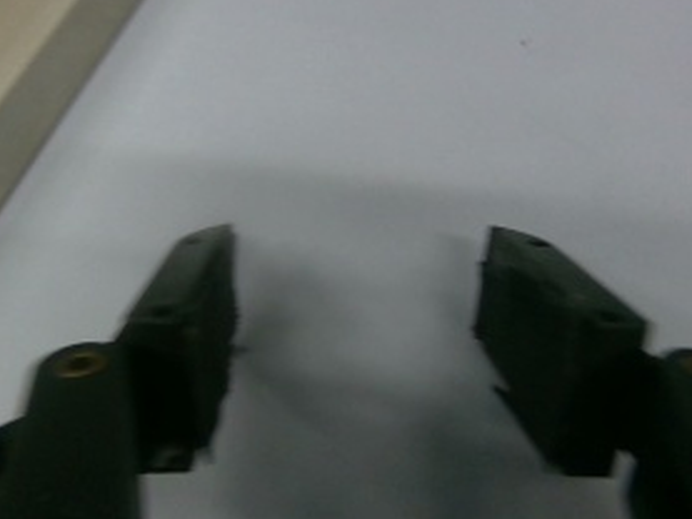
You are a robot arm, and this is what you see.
What's the distance to the spot at (405, 185) from the camera position? Approx. 129 mm.
How far does the camera sit from the spot at (413, 203)? Approx. 127 mm.
Could you work out the distance between the spot at (231, 482) and the spot at (238, 170)? Approx. 69 mm.
How far off is the spot at (413, 203) from the spot at (158, 175)? Approx. 61 mm.
Which lies at a shorter distance from the camera: the spot at (238, 170) or the spot at (455, 36)? The spot at (238, 170).
